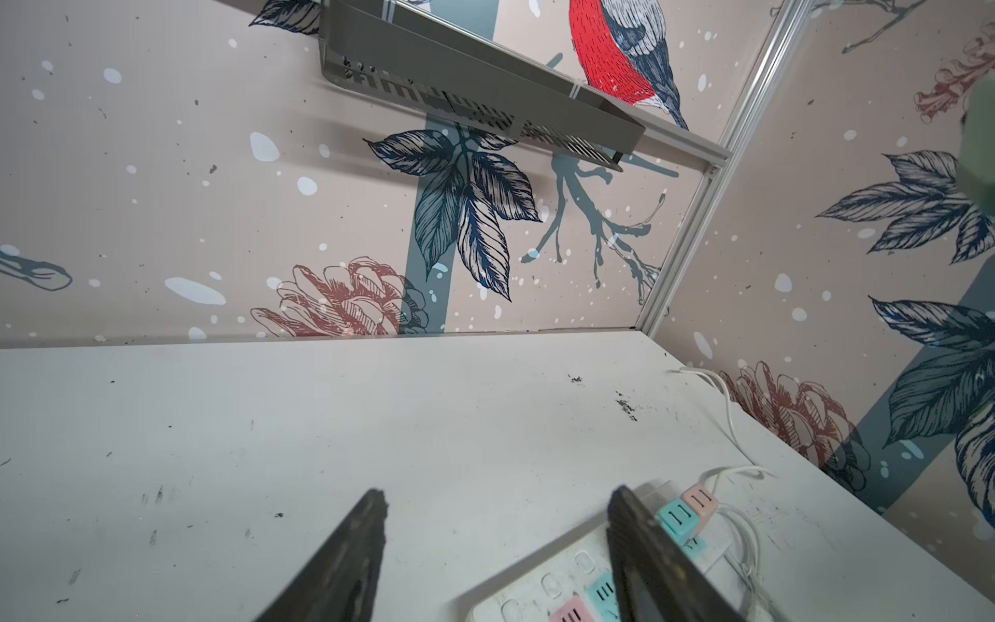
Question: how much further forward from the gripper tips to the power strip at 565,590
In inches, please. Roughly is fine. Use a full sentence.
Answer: Only counting the approach direction, the power strip at 565,590 is forward of the fingertip plane by 4 inches.

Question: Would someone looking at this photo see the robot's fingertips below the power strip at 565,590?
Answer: No.

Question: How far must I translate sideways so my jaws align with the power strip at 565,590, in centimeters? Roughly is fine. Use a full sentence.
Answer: Taken left-right from the claw, the power strip at 565,590 is located 6 centimeters right.

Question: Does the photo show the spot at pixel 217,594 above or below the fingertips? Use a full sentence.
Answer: The spot at pixel 217,594 appears below the fingertips in the photo.

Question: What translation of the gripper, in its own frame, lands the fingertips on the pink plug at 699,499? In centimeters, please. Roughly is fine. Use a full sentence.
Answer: The gripper should go 21 centimeters right, 24 centimeters down and 17 centimeters forward.

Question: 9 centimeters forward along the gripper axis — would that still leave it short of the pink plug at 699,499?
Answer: Yes.

